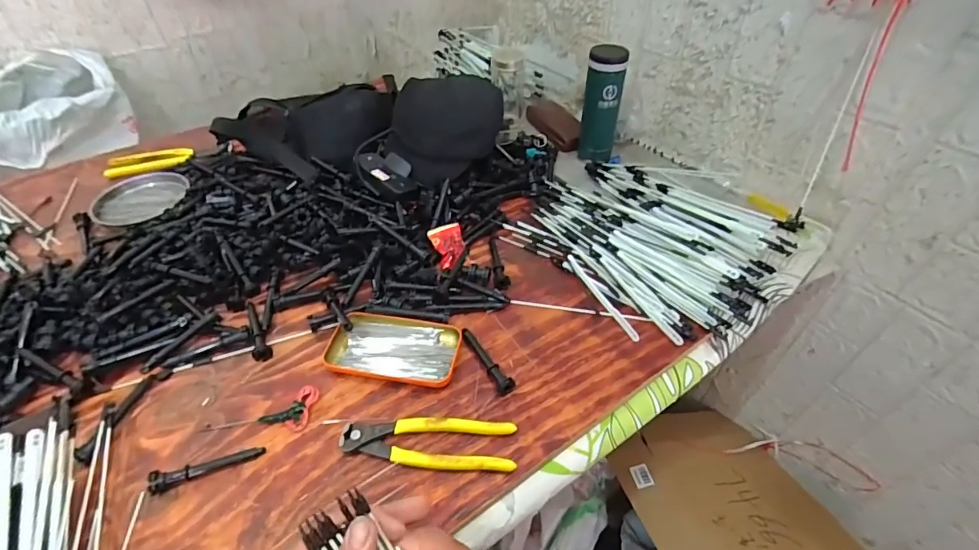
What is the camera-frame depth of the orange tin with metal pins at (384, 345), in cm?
50.8
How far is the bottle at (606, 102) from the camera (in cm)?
75.3
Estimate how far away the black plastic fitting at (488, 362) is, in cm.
49.8
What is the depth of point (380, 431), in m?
0.425
